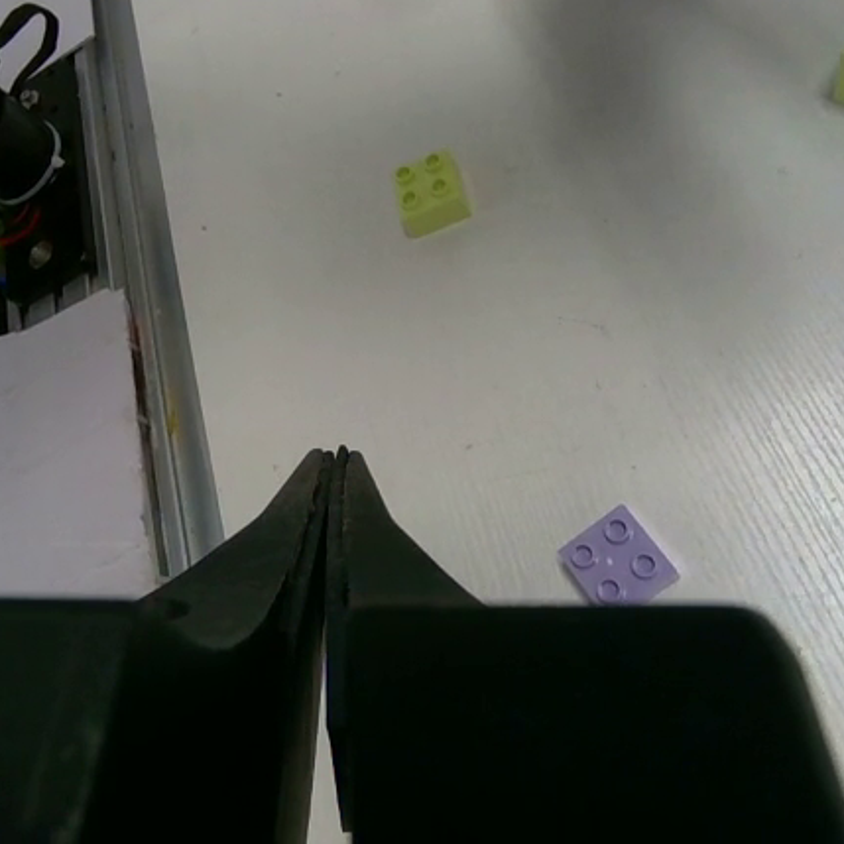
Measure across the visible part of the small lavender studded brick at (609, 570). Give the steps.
True span ~ 3.3 cm
Edge pixels: (582, 591), (652, 539)
Span in pixels = sqrt((652 - 582)**2 + (591 - 539)**2) = 87 px
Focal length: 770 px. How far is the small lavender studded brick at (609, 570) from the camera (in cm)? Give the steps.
Distance = focal length * true span / span in pixels = 770 * 3.3 / 87 = 29.2 cm
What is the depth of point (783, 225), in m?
0.32
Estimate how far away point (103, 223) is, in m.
0.51
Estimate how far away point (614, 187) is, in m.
0.36
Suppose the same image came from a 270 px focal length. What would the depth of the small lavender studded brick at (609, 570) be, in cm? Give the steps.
Distance = focal length * true span / span in pixels = 270 * 3.3 / 87 = 10.2 cm
